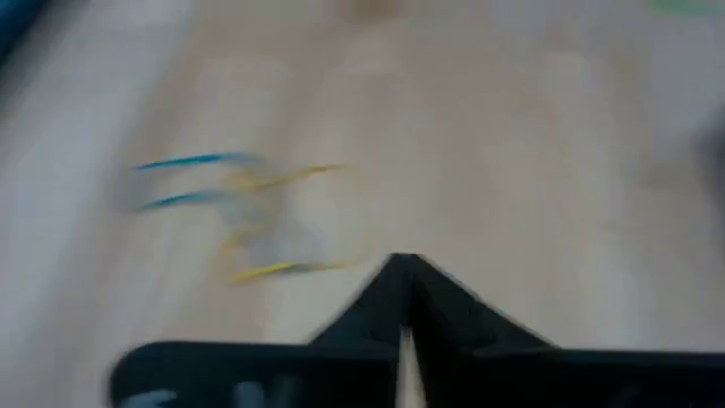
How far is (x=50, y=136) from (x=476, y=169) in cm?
31.8

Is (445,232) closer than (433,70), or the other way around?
(445,232)

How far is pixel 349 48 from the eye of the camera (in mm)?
318

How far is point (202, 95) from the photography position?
29.1 centimetres

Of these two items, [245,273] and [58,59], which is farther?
[58,59]

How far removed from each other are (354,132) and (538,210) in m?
0.147

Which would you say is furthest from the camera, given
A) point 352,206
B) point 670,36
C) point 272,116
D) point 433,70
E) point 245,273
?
point 670,36

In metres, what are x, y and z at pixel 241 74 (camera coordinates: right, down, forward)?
(-0.102, -0.111, 0.302)

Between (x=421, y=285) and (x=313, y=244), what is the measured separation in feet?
0.541

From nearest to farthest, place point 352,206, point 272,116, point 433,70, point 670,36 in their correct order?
point 352,206 → point 272,116 → point 433,70 → point 670,36

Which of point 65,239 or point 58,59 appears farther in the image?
point 58,59

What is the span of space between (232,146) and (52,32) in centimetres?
20.4

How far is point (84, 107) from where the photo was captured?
283 millimetres

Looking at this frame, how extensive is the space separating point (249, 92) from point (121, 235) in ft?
0.462

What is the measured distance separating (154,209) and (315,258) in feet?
0.384

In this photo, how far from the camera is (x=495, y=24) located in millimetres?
337

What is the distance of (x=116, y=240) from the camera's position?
0.240 m

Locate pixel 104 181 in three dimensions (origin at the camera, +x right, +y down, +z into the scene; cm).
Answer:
(-18.5, -1.9, 25.7)

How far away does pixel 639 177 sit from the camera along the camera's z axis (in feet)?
0.902

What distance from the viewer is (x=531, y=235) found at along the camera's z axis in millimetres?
253

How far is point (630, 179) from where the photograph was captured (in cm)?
27.4

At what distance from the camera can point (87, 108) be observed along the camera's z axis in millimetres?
282

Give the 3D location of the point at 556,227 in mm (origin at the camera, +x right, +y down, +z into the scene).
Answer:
(134, 13, 256)
